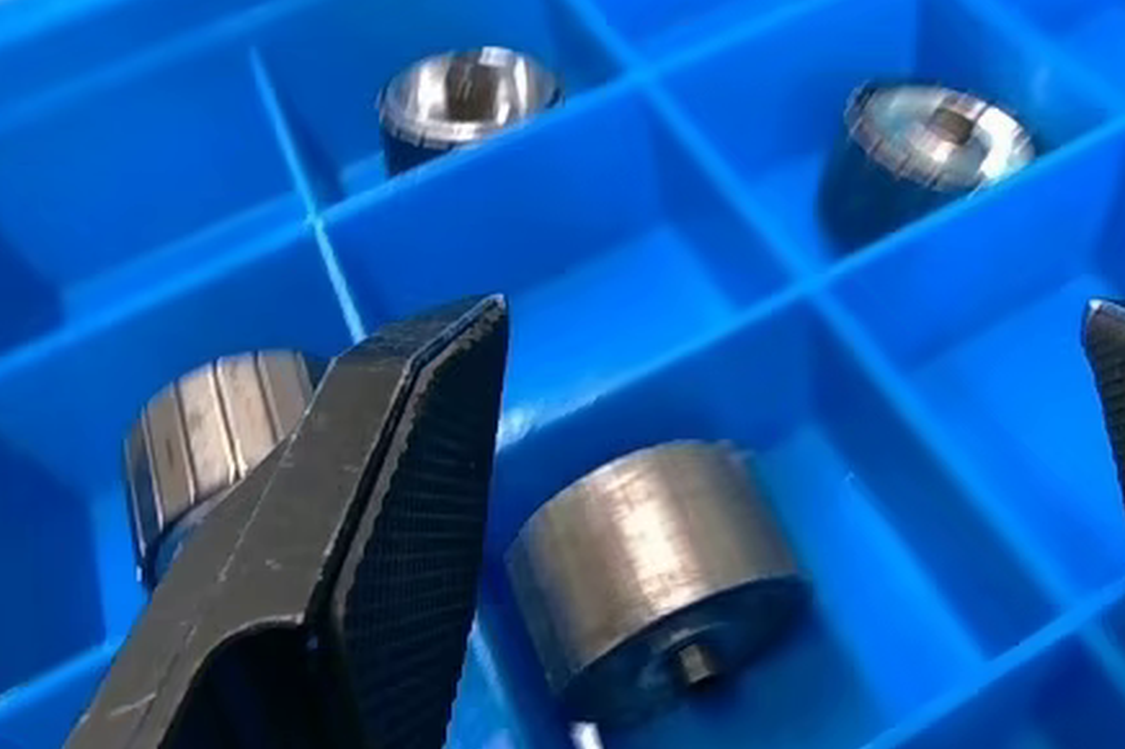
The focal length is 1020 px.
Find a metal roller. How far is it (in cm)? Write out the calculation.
Location: (656, 574)
Endpoints: (535, 639), (769, 515)
Apparent span = √((769 − 535)² + (639 − 515)²) = 265 px
Actual span ≈ 3.2 cm
Depth = focal length × actual span / apparent span = 1020 × 3.2 / 265 = 12.3 cm
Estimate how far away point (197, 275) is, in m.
0.142
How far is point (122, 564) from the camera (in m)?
0.148
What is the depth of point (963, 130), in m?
0.162
